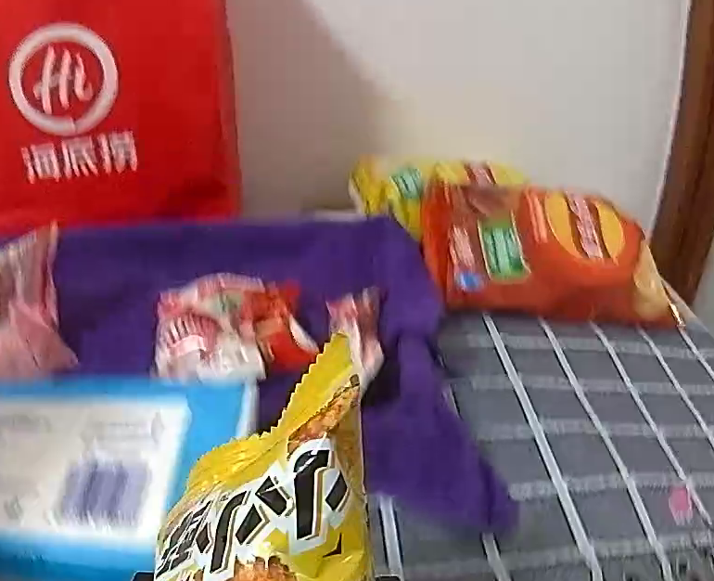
[request] Depth comparison between the point at (480, 502) and the point at (257, 455): which is farther?
[reply] The point at (480, 502) is the farther one.
[request] What's the camera depth reading for the point at (692, 99)?
[reply] It's about 0.523 m away.
[request] The point at (607, 172) or the point at (711, 510), which one's closer?
[reply] I'd say the point at (711, 510).
[request] How far is the point at (503, 301) from the point at (480, 502)?
[reply] Straight line: 0.167 m.
